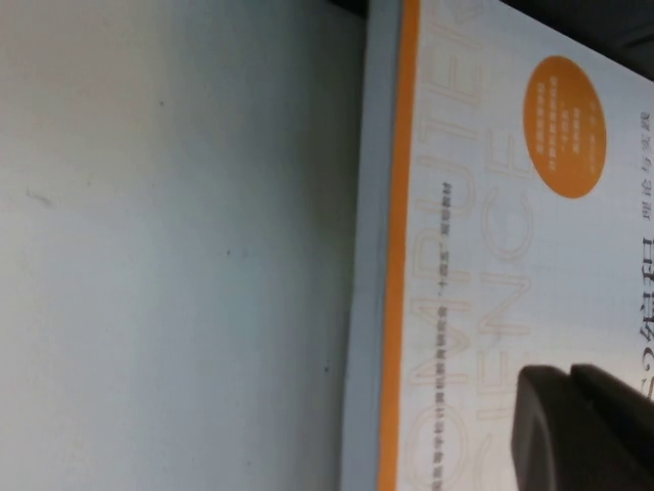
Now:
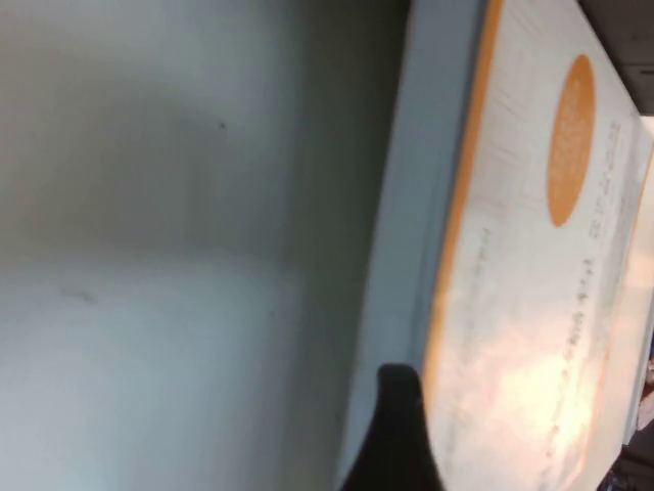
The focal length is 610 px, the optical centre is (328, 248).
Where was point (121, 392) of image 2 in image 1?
[93, 278]
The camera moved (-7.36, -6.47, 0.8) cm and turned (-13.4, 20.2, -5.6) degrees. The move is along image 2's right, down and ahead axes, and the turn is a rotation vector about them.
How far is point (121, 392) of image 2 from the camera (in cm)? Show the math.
Same point in image 1: (93, 278)
Lens distortion: small
Corrected for the turn = (93, 278) rotated by (13.4, -20.2, 5.6) degrees = (-213, 80)
Parallax in x = -213 − 121 = -334 px
Pixels from centre = -213 − 328 = -541 px
Depth = (focal length × move right − pixels from centre × move ahead) ÷ parallax = (610 × (-7.36) − (-541) × 0.8) ÷ (-334) = (-4489.6 − (-432.8)) ÷ (-334) = -4056.8 ÷ (-334) = 12.1 cm
